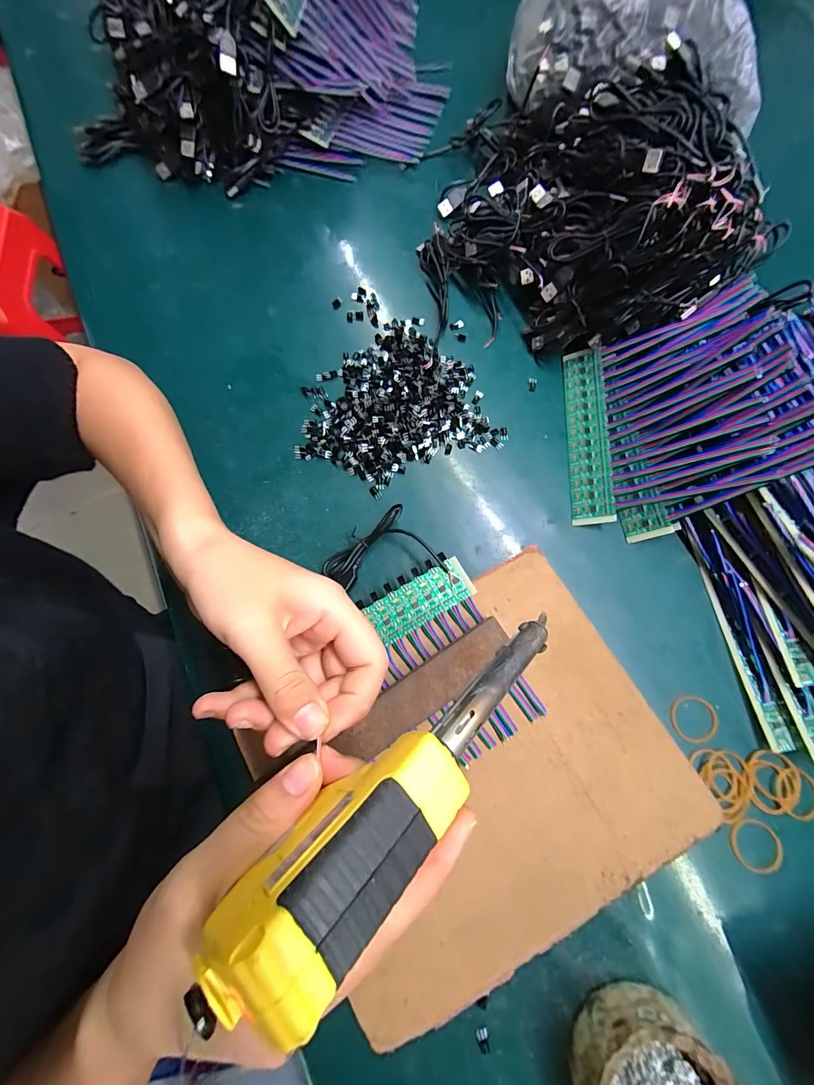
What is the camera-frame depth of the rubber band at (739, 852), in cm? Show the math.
Opposite edges: (756, 818), (756, 875)
Actual size across the line of sight ~ 3.8 cm
Size in the image = 875 - 818 = 57 px
Focal length ~ 390 px
Depth = focal length * actual size / size in the image = 390 * 3.8 / 57 = 26.0 cm
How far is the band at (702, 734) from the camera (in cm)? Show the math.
Opposite edges: (694, 695), (694, 745)
Actual size across the line of sight ~ 3.7 cm
Size in the image = 745 - 695 = 50 px
Depth = focal length * actual size / size in the image = 390 * 3.7 / 50 = 28.9 cm
